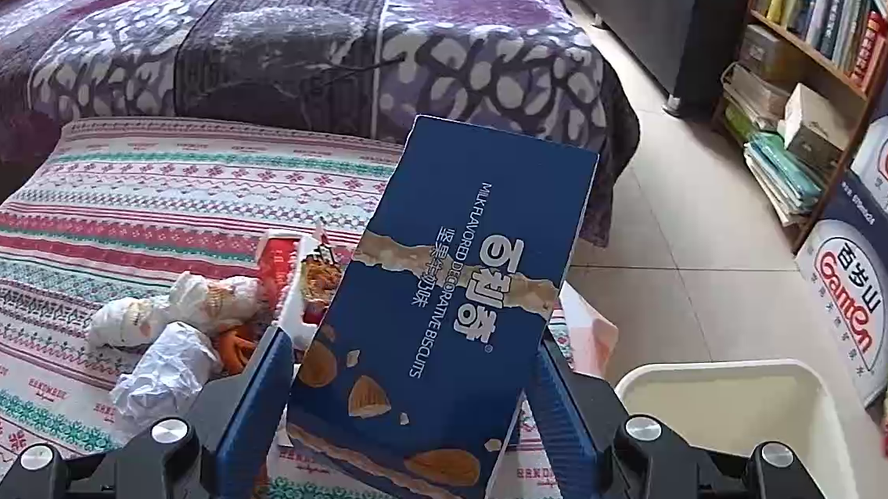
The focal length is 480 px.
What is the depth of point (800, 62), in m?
0.803
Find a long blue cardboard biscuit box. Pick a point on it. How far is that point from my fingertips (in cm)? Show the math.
Where the fingertips would meet: pixel (406, 343), depth ≈ 13.1 cm
Long blue cardboard biscuit box: pixel (418, 364), depth ≈ 10.9 cm
Forward = object depth - fingertip depth = 10.9 - 13.1 = -2.2 cm
Right of the fingertips ≈ 0.3 cm
Down from the fingertips ≈ -0.1 cm
Straight-line distance = sqrt(forward^2 + right^2 + down^2) = sqrt((-2.2)^2 + 0.3^2 + (-0.1)^2) = 2.2 cm
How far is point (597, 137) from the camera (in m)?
0.535
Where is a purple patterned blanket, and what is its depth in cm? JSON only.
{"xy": [366, 26], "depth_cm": 54.1}
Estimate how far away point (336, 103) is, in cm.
53.9
